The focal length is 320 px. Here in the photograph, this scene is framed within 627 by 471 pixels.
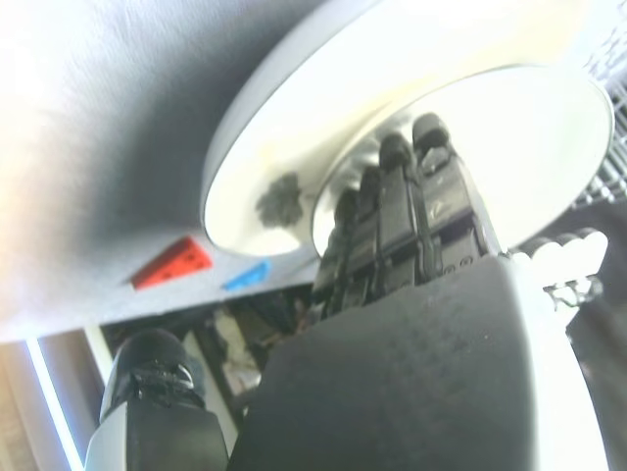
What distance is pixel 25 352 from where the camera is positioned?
0.399 meters

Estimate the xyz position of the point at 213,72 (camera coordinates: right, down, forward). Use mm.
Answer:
(-38, -56, 101)

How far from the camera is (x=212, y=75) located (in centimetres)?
10.2

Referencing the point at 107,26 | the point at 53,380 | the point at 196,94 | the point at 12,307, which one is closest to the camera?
the point at 107,26

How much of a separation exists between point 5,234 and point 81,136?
56 mm

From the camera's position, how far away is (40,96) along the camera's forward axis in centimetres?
8.0

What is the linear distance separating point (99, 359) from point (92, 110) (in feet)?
1.726

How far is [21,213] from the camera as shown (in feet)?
0.363

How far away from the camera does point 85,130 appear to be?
96 millimetres

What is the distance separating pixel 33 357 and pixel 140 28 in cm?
50.7

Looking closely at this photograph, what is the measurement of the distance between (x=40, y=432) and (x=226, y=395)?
1961 mm

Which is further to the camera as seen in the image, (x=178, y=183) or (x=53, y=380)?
(x=53, y=380)

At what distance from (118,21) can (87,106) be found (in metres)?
0.027

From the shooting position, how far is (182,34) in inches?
3.36

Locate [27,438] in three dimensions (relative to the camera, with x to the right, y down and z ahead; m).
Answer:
(-0.354, 0.216, 0.358)

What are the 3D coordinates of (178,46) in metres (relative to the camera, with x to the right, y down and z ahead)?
(-0.043, -0.056, 0.088)

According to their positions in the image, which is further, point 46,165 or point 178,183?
point 178,183

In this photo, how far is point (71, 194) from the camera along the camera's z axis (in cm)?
11.6

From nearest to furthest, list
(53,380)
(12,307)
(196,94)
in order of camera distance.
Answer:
(196,94), (12,307), (53,380)

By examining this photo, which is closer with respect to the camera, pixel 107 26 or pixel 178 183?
pixel 107 26

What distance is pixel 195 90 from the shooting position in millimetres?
104

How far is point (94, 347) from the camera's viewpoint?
48.3 centimetres

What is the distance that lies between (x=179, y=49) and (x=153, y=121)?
0.090 feet
